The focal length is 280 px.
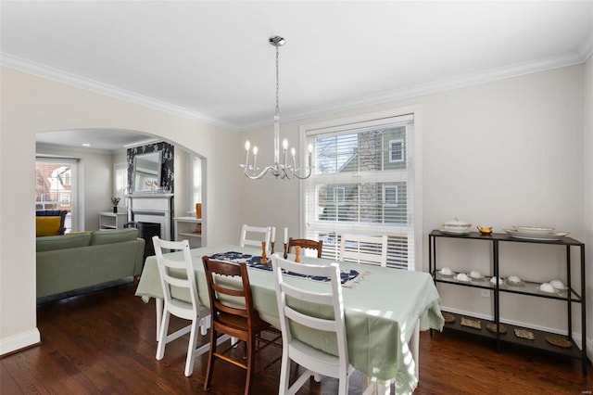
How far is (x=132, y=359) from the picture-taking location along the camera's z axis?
2352 mm

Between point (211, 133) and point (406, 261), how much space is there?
3323 mm

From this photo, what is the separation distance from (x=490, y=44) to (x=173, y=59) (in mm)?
2711

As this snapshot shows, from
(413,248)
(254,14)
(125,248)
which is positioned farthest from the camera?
(125,248)

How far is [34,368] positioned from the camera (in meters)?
2.23

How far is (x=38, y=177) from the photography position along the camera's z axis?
663 cm

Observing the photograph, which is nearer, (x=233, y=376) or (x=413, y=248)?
(x=233, y=376)

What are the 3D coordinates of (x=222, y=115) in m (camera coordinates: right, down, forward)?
(-1.11, -1.24, 4.23)

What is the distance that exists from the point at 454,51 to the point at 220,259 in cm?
276

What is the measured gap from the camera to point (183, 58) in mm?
2521

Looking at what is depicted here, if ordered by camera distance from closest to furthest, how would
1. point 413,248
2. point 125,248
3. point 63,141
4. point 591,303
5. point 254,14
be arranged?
point 254,14 → point 591,303 → point 413,248 → point 125,248 → point 63,141

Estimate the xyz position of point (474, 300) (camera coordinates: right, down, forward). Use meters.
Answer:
(1.85, 1.07, 2.92)

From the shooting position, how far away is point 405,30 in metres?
2.10

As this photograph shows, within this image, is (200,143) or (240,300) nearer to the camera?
(240,300)

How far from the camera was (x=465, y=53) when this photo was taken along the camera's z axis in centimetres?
245

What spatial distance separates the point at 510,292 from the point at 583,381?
706mm

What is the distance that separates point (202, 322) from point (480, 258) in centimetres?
288

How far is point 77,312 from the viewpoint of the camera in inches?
130

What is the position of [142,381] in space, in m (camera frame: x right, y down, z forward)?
(-1.14, 1.36, 2.07)

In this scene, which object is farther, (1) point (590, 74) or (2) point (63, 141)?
(2) point (63, 141)

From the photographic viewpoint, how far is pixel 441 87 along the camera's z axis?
3027 millimetres

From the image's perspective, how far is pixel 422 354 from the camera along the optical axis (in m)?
2.44

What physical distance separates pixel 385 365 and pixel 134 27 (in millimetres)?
2703
